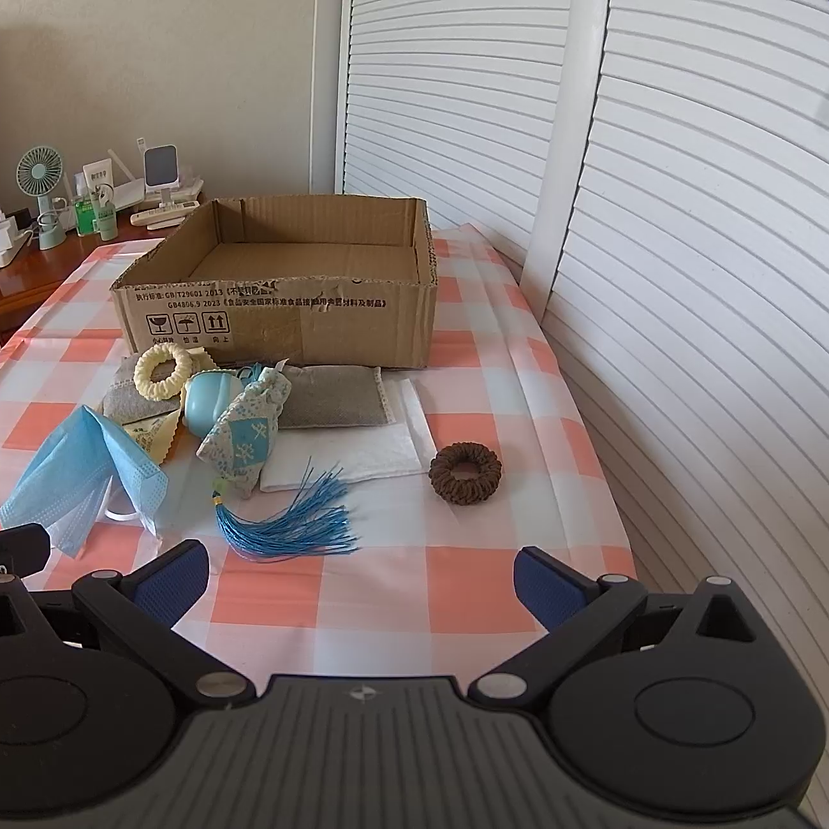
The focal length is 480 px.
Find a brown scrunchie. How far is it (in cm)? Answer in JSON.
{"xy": [458, 490], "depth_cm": 27.6}
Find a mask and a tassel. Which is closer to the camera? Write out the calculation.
Mask: at (61, 488), depth ~ 24.6 cm
Tassel: at (309, 528), depth ~ 27.4 cm
Comparison: 24.6 < 27.4
Answer: mask
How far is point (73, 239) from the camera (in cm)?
76.5
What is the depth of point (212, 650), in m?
0.213
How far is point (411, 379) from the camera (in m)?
0.369
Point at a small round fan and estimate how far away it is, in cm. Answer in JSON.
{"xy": [40, 168], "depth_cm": 65.3}
